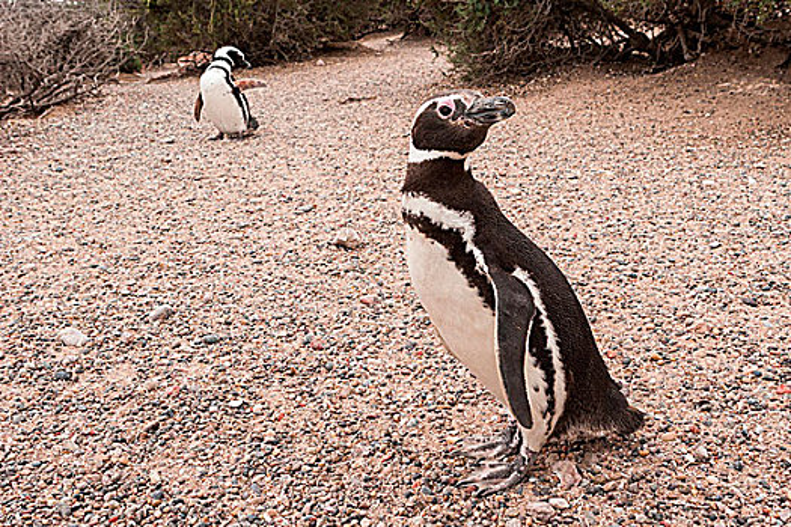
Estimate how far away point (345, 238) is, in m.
4.426
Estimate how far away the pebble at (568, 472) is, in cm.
231.6
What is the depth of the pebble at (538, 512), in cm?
219.3
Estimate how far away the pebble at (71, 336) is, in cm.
345.3
